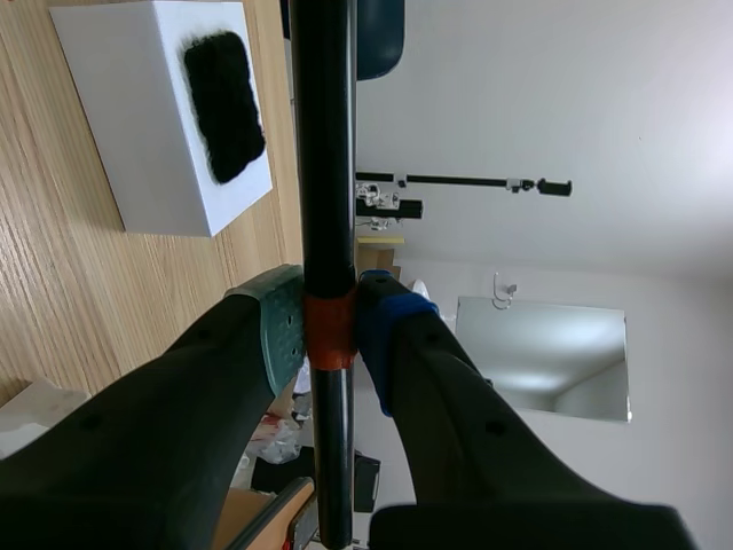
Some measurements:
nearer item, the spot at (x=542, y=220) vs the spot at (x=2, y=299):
the spot at (x=2, y=299)
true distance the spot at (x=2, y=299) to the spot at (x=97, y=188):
0.3 ft
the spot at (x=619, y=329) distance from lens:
8.5 ft
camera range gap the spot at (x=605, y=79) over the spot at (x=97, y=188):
3.6 ft
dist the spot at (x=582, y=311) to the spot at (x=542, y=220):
2.4 ft
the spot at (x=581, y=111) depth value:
5.1 ft
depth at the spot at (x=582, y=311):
8.7 ft
